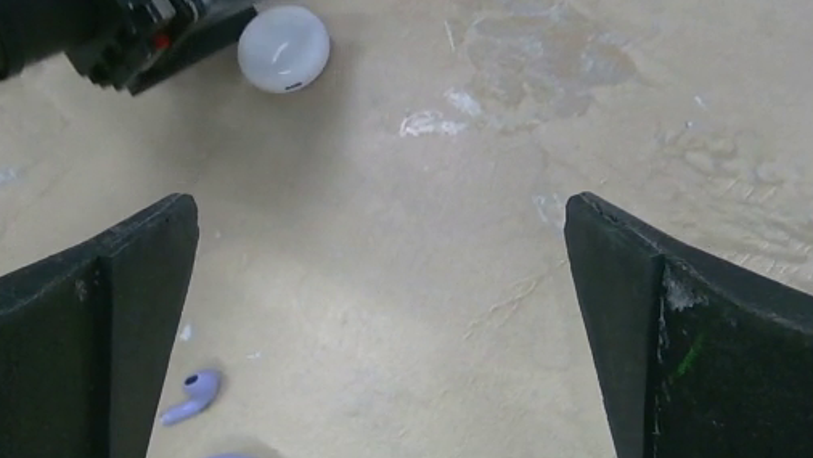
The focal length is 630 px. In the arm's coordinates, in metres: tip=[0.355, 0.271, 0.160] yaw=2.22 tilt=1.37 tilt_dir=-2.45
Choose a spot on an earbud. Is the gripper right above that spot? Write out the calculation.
Earbud: at (201, 384)
Going straight down, the gripper lands at: (459, 321)
Offset right in the image ≈ -0.112 m
Offset up in the image ≈ -0.025 m
Image right, in the arm's axes = (cos(yaw), sin(yaw)) = (cos(2.22), sin(2.22)) = (-0.605, 0.797)
Image up, in the arm's axes = (-sin(yaw), cos(yaw)) = (-0.797, -0.605)
Move = offset right × image right + offset up × image up = -0.112 × (-0.605, 0.797) + (-0.025) × (-0.797, -0.605) = (0.088, -0.074) m
Goal = tip + move = (0.355, 0.271) + (0.088, -0.074) = (0.443, 0.197) m
Distance to move = √(0.088² + (-0.074)²) = 0.115 m
Lined up (within 0.02 m)? 0.115 ≥ 0.02, so no
